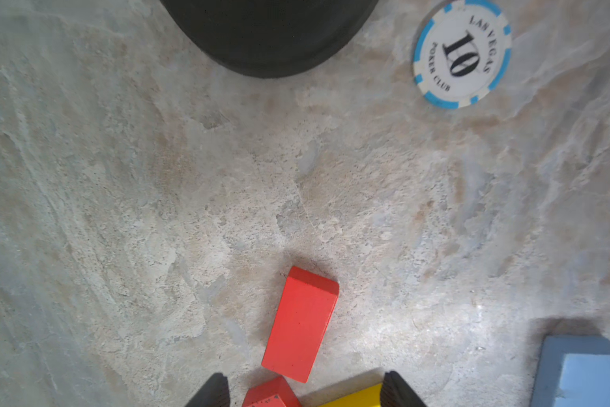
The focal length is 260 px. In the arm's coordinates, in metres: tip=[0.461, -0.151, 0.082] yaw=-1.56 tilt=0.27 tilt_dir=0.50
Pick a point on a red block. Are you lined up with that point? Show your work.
Red block: pixel (310, 292)
Going straight down, the gripper lands at: (317, 309)
Gap right in the picture ~ -0.005 m
Gap up in the picture ~ 0.008 m
Picture right, in the arm's axes = (cos(yaw), sin(yaw)) = (cos(-1.56), sin(-1.56)) = (0.011, -1.000)
Picture up, in the arm's axes = (-sin(yaw), cos(yaw)) = (1.000, 0.011)
Move = gap right * picture right + gap up * picture up = -0.005 * (0.011, -1.000) + 0.008 * (1.000, 0.011) = (0.008, 0.005) m
Goal = tip + move = (0.461, -0.151) + (0.008, 0.005) = (0.469, -0.146) m
Distance to move = sqrt(0.008**2 + 0.005**2) = 0.009 m
Lined up (within 0.02 m)? 0.009 < 0.02, so yes
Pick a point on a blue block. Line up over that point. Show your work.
Blue block: pixel (584, 362)
Going straight down, the gripper lands at: (317, 309)
Gap right in the picture ~ 0.133 m
Gap up in the picture ~ -0.018 m
Picture right, in the arm's axes = (cos(yaw), sin(yaw)) = (cos(-1.56), sin(-1.56)) = (0.011, -1.000)
Picture up, in the arm's axes = (-sin(yaw), cos(yaw)) = (1.000, 0.011)
Move = gap right * picture right + gap up * picture up = 0.133 * (0.011, -1.000) + (-0.018) * (1.000, 0.011) = (-0.017, -0.133) m
Goal = tip + move = (0.461, -0.151) + (-0.017, -0.133) = (0.444, -0.284) m
Distance to move = sqrt((-0.017)**2 + (-0.133)**2) = 0.134 m
Lined up to begin with (within 0.02 m)? 0.134 >= 0.02, so no
